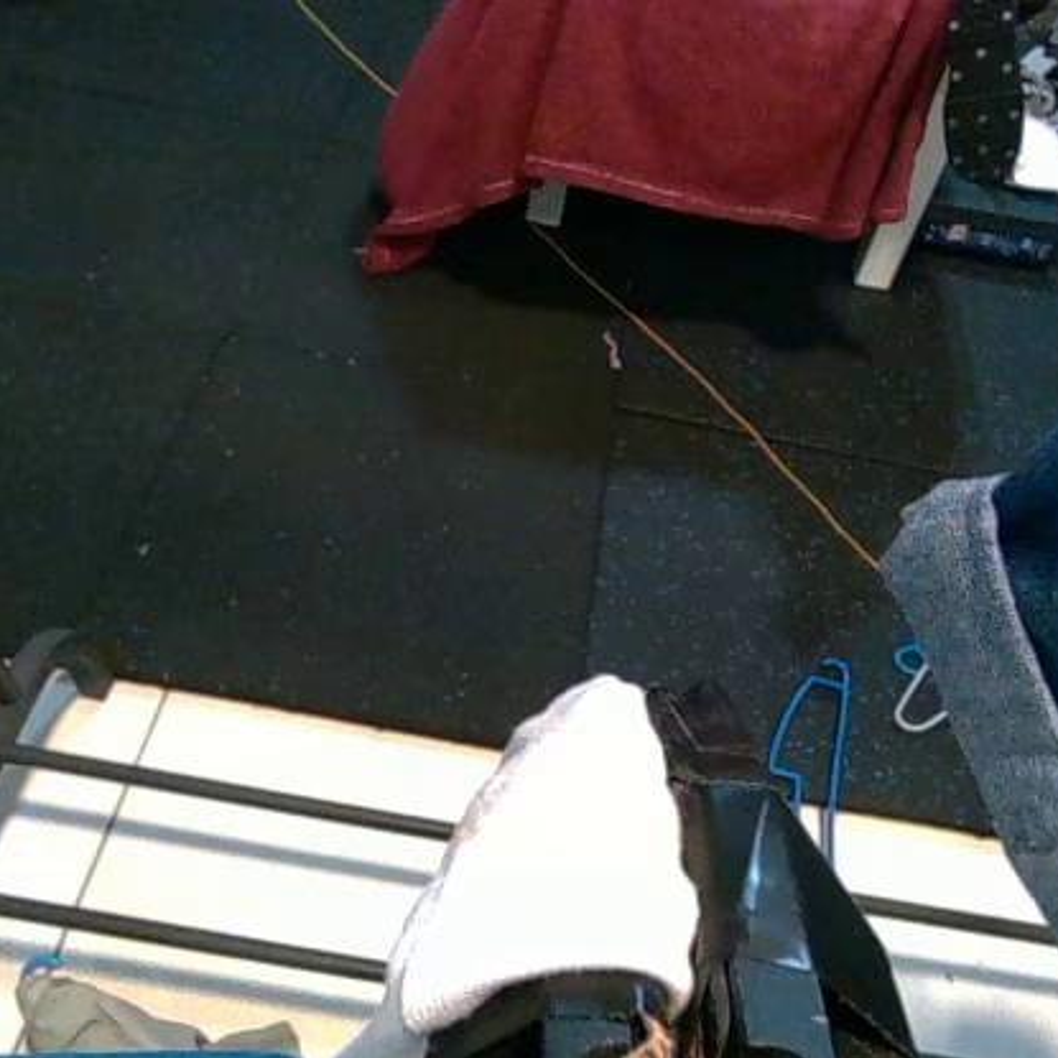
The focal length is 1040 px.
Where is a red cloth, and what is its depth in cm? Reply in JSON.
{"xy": [676, 100], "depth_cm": 105.6}
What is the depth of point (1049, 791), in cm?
25.0
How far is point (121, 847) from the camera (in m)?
0.85
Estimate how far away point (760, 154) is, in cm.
108.7
